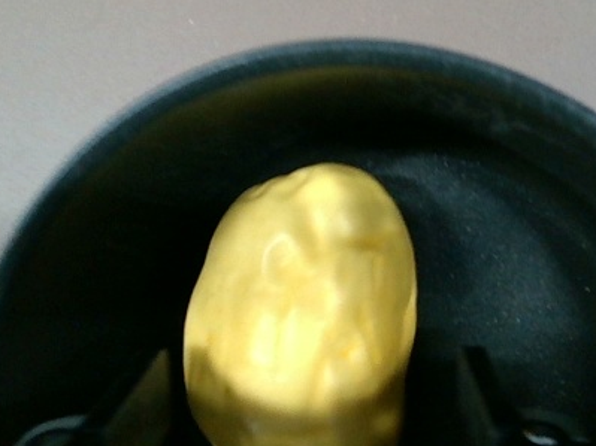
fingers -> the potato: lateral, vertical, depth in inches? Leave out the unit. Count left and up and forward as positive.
[+0.1, +0.8, -0.5]

